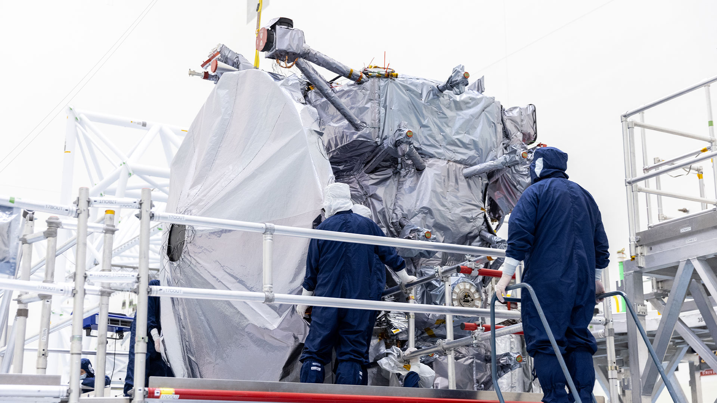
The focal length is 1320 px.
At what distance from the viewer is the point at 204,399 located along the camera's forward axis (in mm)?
7492

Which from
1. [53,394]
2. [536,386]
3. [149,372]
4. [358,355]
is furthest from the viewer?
[536,386]

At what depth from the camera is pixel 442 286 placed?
43.2 ft

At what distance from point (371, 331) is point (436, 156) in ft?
12.0

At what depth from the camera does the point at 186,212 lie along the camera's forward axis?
41.2 feet

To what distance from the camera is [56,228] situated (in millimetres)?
8180

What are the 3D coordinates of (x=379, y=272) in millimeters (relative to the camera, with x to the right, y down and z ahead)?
(172, 591, 10992)

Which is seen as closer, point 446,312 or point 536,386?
point 446,312

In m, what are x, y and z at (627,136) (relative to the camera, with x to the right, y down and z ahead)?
(2.43, -0.59, 11.95)

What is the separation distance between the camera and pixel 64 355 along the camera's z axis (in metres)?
23.1

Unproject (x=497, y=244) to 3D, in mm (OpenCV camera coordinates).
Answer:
(1446, 452, 13758)

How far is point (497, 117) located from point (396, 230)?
2.53 metres

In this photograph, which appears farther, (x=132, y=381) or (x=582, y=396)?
(x=132, y=381)

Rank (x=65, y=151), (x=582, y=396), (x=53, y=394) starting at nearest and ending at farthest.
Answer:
(x=53, y=394) → (x=582, y=396) → (x=65, y=151)

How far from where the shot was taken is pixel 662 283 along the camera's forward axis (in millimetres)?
12805

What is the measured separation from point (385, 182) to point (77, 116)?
11.3m

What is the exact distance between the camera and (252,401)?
25.6 feet

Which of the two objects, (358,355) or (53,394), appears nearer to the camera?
(53,394)

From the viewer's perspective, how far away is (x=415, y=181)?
541 inches

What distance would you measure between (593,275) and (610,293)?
270 millimetres

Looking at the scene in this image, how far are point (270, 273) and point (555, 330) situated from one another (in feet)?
6.18

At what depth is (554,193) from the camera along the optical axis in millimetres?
9055

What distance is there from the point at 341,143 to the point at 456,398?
4454mm
